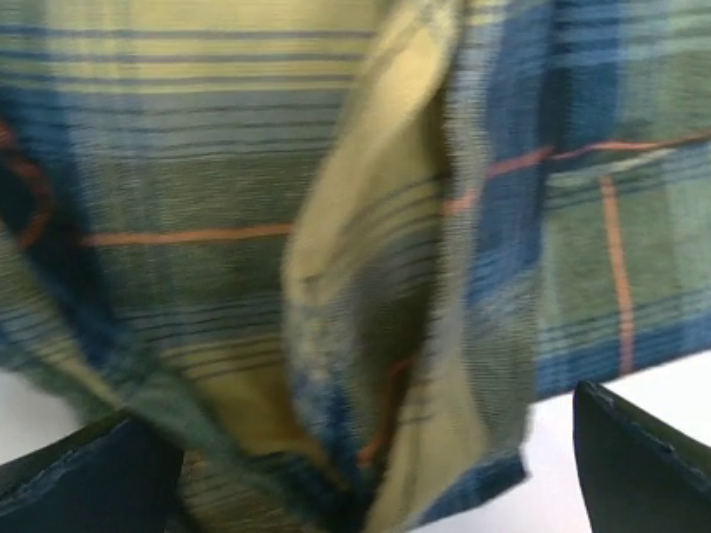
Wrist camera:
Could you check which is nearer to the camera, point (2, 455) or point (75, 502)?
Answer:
point (75, 502)
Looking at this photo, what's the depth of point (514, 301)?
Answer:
134 mm
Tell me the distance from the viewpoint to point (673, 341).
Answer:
213 mm
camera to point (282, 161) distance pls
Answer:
113 mm
